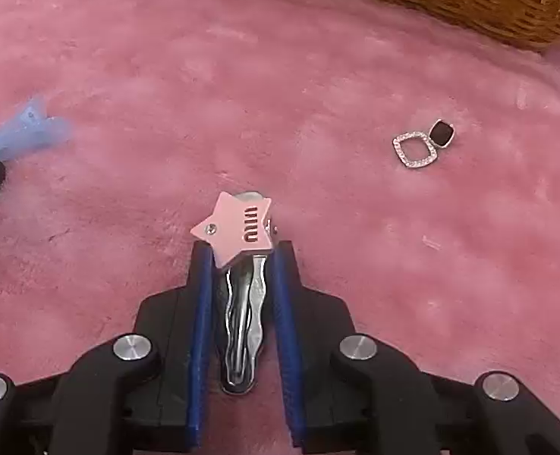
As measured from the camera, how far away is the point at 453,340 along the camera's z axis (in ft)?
0.392

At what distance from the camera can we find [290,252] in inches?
4.69

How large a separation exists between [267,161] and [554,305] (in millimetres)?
105

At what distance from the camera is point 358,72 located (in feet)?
0.616

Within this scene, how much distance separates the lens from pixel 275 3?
219 mm

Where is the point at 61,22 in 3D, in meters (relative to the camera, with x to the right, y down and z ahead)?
(-0.108, -0.099, 0.196)

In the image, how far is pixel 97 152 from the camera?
0.149m

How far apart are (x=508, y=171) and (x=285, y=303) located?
109mm

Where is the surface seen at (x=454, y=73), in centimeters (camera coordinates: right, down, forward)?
(8.0, -6.7, 19.3)

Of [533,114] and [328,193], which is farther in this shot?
[533,114]

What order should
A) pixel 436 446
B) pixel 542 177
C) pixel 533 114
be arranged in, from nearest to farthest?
pixel 436 446, pixel 542 177, pixel 533 114

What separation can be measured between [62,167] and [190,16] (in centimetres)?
10.7

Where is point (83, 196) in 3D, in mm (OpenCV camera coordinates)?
(-61, -9, 138)

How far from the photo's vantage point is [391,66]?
191 millimetres

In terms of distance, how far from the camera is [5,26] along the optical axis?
0.193 m

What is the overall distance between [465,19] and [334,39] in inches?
3.17

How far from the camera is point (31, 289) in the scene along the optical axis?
0.117 metres

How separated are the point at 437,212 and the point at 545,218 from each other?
4.4 cm

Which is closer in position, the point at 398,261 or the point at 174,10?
the point at 398,261

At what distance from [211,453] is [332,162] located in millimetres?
99

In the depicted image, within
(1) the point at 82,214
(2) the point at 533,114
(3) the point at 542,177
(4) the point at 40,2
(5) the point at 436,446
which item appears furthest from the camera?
(4) the point at 40,2

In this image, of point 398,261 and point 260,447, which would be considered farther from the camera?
point 398,261

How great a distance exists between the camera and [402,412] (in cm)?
7.1
